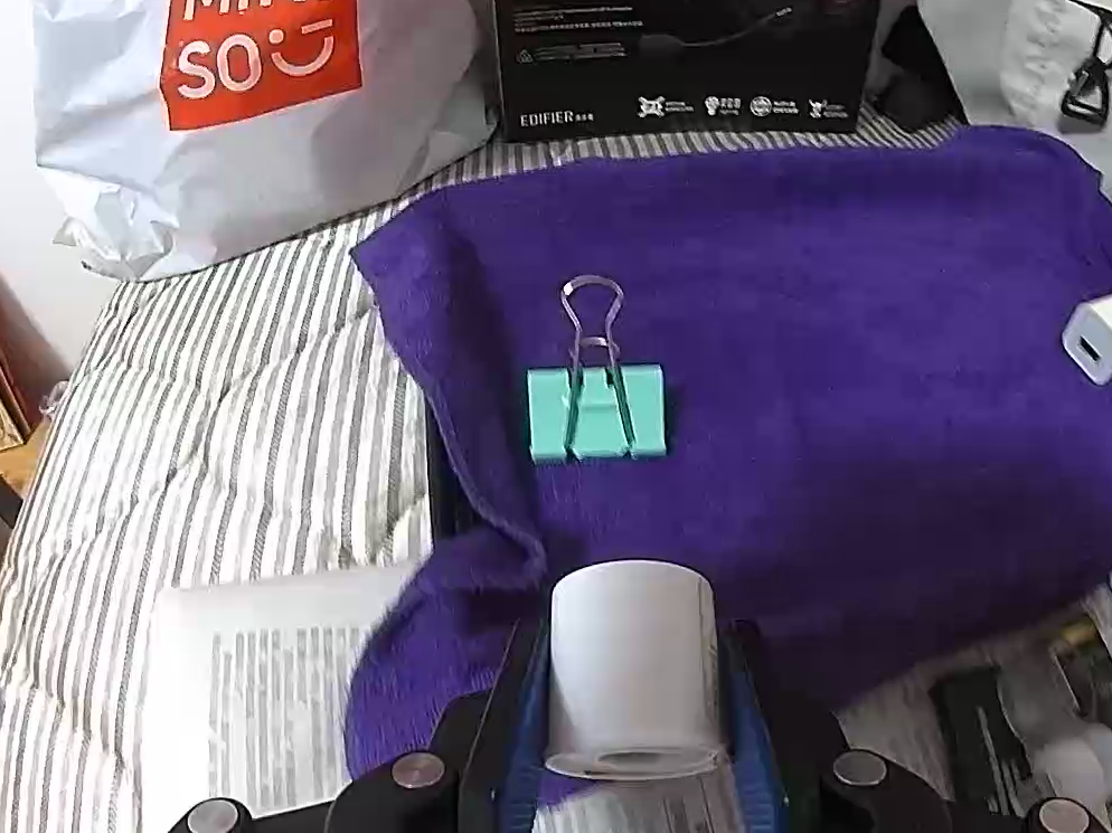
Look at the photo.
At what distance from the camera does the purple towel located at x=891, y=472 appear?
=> Close to 21.0 cm.
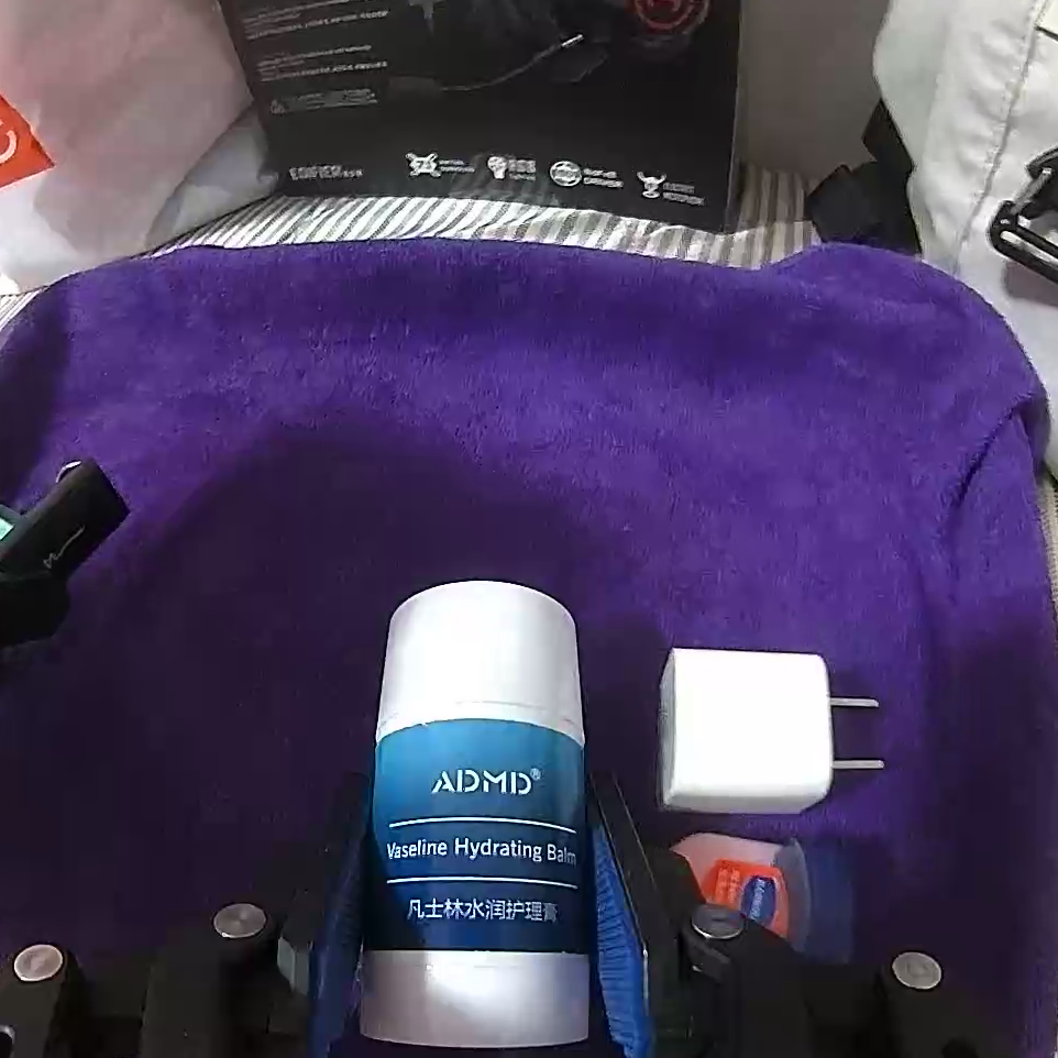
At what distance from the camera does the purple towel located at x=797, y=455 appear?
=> Close to 16.0 cm.
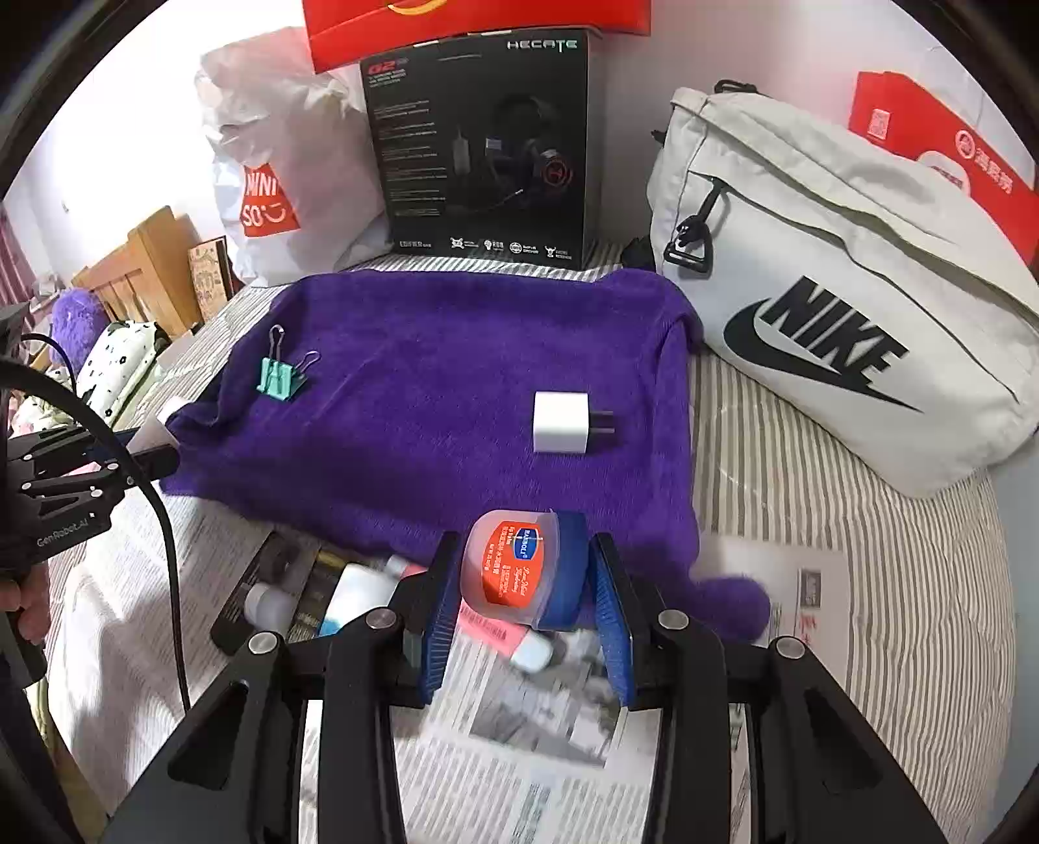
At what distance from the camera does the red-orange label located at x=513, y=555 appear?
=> Close to 10.5 cm.
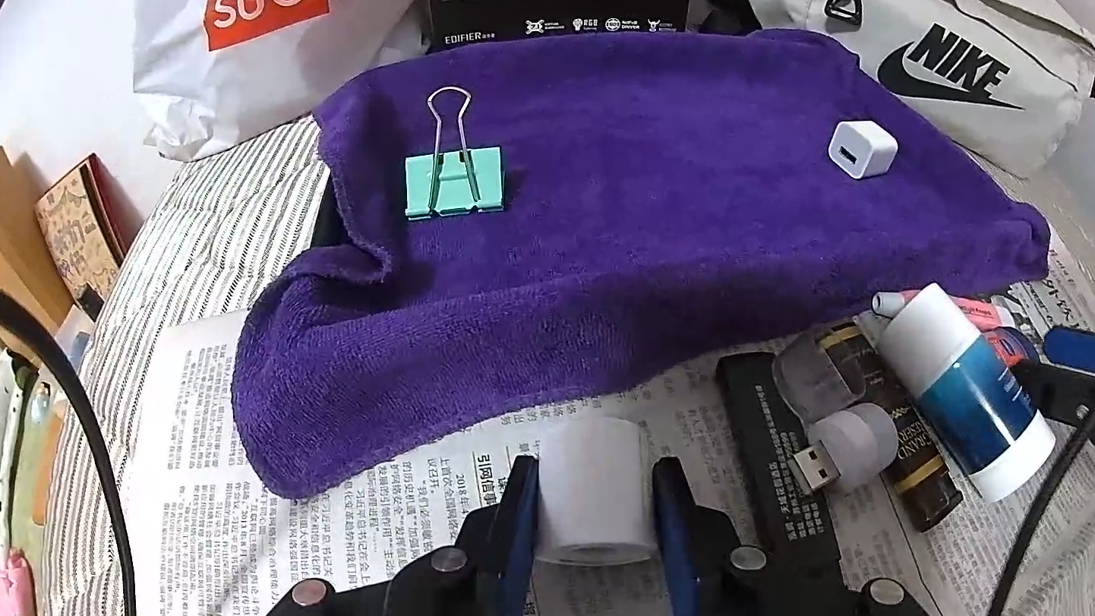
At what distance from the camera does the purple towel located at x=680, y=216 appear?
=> Close to 18.4 cm.
